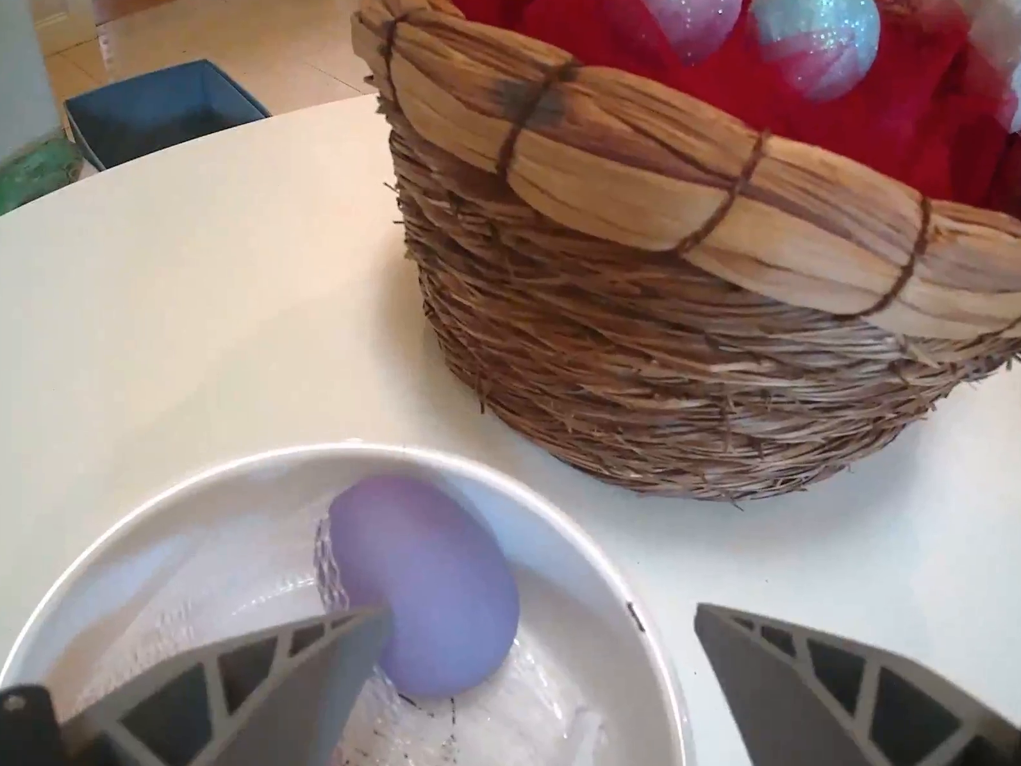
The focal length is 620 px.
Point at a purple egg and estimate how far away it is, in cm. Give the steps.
Position in the image: (411, 550)
Edges: (376, 476), (478, 683)
Apparent span = √((478 - 376)² + (683 - 476)²) = 231 px
Actual span ≈ 5.1 cm
Depth = focal length · actual span / apparent span = 620 · 5.1 / 231 = 13.7 cm
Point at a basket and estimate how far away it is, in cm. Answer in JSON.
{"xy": [707, 307], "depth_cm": 13.1}
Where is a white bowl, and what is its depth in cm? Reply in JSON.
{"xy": [211, 559], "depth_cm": 14.3}
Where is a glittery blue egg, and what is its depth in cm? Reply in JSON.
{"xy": [815, 20], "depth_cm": 15.7}
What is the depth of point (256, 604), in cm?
15.3
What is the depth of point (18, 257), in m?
0.232
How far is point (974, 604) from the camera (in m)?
0.213
